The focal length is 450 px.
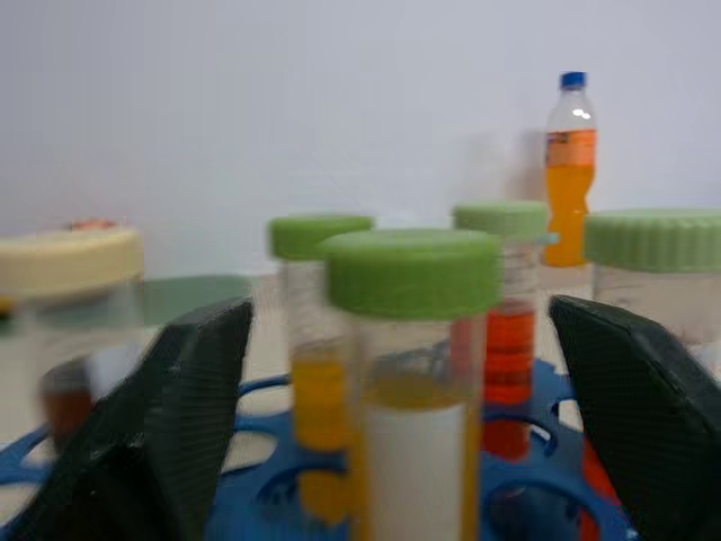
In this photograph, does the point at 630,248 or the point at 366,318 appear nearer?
the point at 366,318

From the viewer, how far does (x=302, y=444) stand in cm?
14.4

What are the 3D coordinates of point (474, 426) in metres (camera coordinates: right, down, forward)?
(0.022, 0.030, 0.085)

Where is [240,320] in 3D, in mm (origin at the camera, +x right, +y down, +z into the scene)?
(-25, 10, 94)

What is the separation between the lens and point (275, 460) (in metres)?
0.136

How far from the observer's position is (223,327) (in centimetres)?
8.2

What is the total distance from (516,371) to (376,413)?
10.2cm

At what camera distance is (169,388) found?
0.061 metres

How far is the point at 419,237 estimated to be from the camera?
82mm

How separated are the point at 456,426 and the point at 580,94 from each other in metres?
0.602

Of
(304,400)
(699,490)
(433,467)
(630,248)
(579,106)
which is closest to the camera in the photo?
(699,490)

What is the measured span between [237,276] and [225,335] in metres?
0.540

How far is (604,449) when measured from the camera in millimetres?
78

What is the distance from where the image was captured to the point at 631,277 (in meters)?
0.102

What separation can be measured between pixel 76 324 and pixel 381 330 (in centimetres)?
8.4

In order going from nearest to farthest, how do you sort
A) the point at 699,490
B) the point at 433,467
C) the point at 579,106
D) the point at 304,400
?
the point at 699,490 → the point at 433,467 → the point at 304,400 → the point at 579,106

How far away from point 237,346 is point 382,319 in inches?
1.39

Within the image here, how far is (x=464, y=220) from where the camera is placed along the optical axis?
15.7 centimetres

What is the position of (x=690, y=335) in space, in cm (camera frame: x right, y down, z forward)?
(7.6, 1.5, 10.1)

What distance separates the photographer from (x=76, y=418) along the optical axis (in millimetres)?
114

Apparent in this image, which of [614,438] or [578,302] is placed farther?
[578,302]

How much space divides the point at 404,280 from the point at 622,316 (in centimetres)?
4.4

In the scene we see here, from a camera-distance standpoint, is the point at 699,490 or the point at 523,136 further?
the point at 523,136
